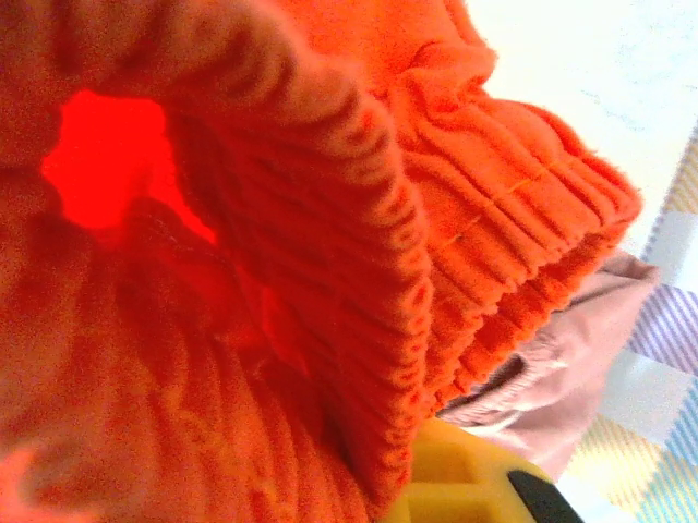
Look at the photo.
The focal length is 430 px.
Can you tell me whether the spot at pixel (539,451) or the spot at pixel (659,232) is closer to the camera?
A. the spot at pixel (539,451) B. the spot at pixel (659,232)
A.
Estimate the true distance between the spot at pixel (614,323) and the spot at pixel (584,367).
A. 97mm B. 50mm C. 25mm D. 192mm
B.
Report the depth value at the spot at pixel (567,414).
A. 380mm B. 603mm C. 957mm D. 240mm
A.
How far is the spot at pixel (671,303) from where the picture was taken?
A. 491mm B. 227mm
A.
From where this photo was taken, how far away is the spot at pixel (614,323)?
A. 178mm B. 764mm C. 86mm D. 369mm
D.
